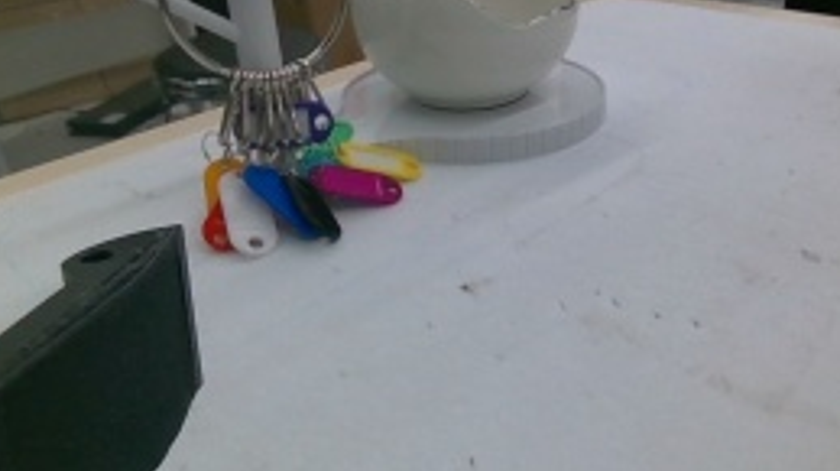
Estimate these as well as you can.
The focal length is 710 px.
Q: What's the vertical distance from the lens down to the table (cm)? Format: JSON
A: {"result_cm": 16.3}
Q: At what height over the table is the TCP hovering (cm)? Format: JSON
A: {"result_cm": 10.1}
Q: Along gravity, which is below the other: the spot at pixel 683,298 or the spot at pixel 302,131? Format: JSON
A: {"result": "spot at pixel 683,298"}
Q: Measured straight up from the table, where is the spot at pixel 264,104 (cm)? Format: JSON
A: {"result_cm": 5.0}
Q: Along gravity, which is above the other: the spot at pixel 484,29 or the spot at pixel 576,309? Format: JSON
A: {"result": "spot at pixel 484,29"}
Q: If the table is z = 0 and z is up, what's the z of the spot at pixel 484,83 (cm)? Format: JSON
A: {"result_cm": 3.8}
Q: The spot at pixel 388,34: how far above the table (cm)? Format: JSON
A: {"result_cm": 6.6}
